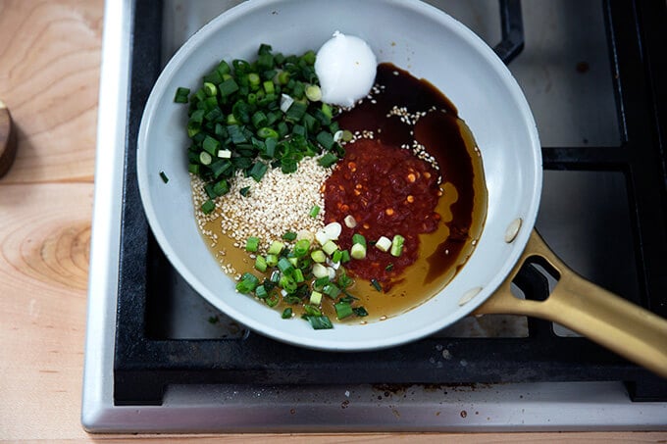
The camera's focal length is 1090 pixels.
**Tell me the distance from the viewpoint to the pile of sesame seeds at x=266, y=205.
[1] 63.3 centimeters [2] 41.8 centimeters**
1

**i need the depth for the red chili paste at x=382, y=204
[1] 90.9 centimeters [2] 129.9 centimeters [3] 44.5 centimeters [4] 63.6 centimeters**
4

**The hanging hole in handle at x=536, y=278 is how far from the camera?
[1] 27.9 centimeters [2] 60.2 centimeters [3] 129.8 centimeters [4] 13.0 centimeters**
2

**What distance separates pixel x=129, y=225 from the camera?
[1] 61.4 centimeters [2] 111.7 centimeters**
1

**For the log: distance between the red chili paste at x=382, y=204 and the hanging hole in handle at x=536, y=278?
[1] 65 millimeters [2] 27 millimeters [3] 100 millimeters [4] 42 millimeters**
3

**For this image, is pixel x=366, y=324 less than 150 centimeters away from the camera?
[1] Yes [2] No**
1

